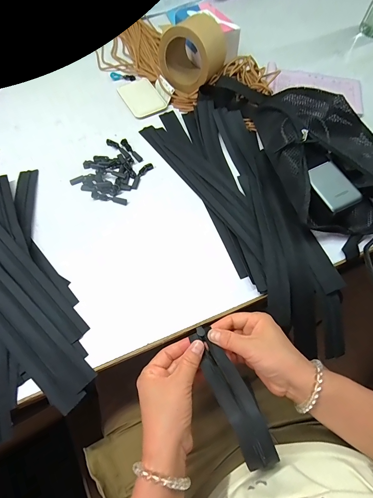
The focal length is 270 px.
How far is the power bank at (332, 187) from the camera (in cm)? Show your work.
Edge pixels: (316, 166), (350, 206)
Real span ~ 7.4 cm
Span in pixels = sqrt((350 - 316)**2 + (206 - 166)**2) = 52 px
Distance = focal length * real span / span in pixels = 270 * 7.4 / 52 = 38.4 cm
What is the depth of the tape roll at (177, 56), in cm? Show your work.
Edge pixels: (192, 15), (192, 93)
Real span ~ 14.6 cm
Span in pixels = 93 - 15 = 78 px
Distance = focal length * real span / span in pixels = 270 * 14.6 / 78 = 50.5 cm
